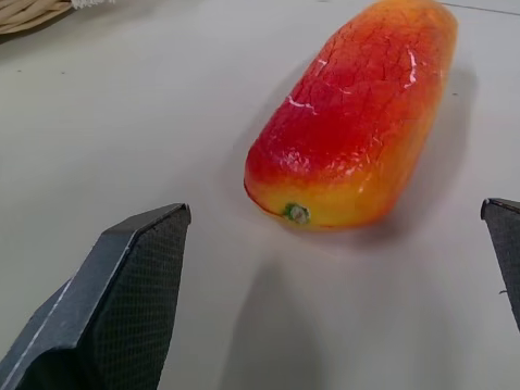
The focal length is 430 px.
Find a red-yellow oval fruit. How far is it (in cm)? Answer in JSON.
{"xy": [332, 160], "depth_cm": 12.6}
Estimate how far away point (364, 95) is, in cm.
13.8
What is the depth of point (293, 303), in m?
0.120
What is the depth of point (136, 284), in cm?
7.1
